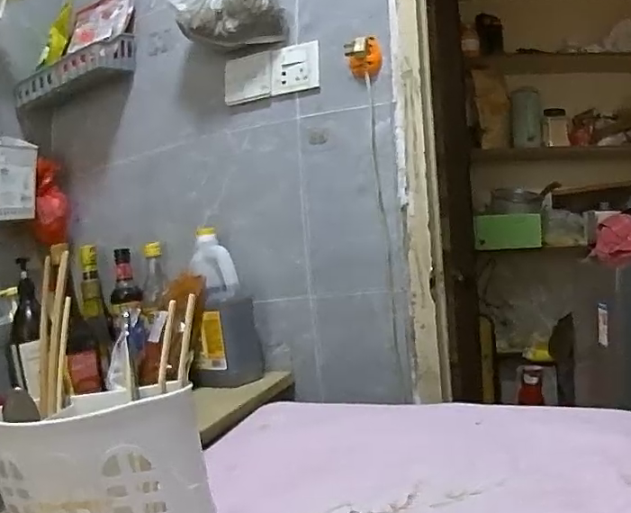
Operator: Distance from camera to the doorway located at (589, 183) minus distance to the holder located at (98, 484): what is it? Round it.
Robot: 161 centimetres
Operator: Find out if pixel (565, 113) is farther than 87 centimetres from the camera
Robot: yes
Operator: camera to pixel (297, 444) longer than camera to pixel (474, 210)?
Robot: no
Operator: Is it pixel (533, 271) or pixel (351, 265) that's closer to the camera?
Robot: pixel (351, 265)
